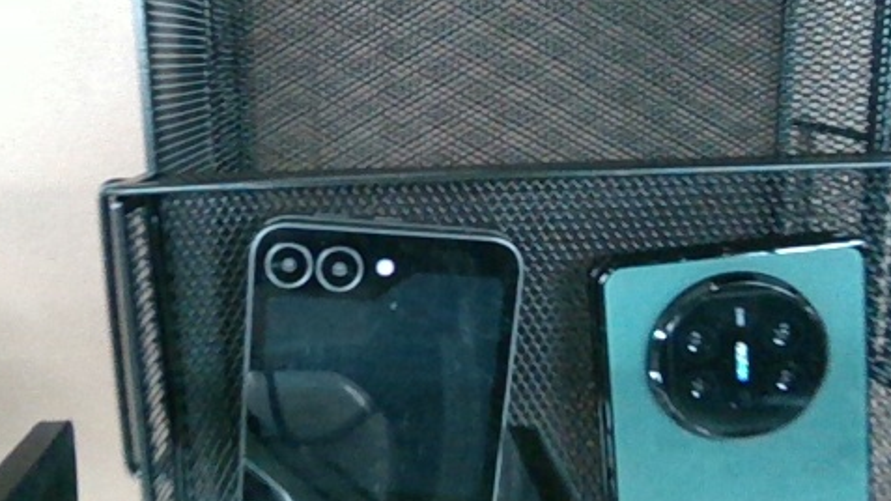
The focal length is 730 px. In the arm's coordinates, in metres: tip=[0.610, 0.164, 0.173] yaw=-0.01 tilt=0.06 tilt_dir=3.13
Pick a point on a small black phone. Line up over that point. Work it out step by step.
Small black phone: pixel (385, 376)
Going straight down, the gripper lands at: (309, 382)
Gap right in the picture ~ 0.021 m
Gap up in the picture ~ 0.001 m
Picture right, in the arm's axes = (cos(yaw), sin(yaw)) = (cos(-0.01), sin(-0.01)) = (1.000, -0.010)
Picture up, in the arm's axes = (-sin(yaw), cos(yaw)) = (0.010, 1.000)
Move = gap right * picture right + gap up * picture up = 0.021 * (1.000, -0.010) + 0.001 * (0.010, 1.000) = (0.021, 0.001) m
Target = tip + move = (0.610, 0.164) + (0.021, 0.001) = (0.631, 0.165) m
Distance to move = sqrt(0.021**2 + 0.001**2) = 0.021 m
Lined up to begin with (within 0.02 m)? 0.021 >= 0.02, so no
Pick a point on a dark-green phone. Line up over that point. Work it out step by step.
Dark-green phone: pixel (740, 419)
Going straight down, the gripper lands at: (309, 382)
Gap right in the picture ~ 0.117 m
Gap up in the picture ~ -0.011 m
Picture right, in the arm's axes = (cos(yaw), sin(yaw)) = (cos(-0.01), sin(-0.01)) = (1.000, -0.010)
Picture up, in the arm's axes = (-sin(yaw), cos(yaw)) = (0.010, 1.000)
Move = gap right * picture right + gap up * picture up = 0.117 * (1.000, -0.010) + (-0.011) * (0.010, 1.000) = (0.117, -0.012) m
Target = tip + move = (0.610, 0.164) + (0.117, -0.012) = (0.727, 0.152) m
Distance to move = sqrt(0.117**2 + (-0.012)**2) = 0.118 m
Lined up to begin with (within 0.02 m)? 0.118 >= 0.02, so no
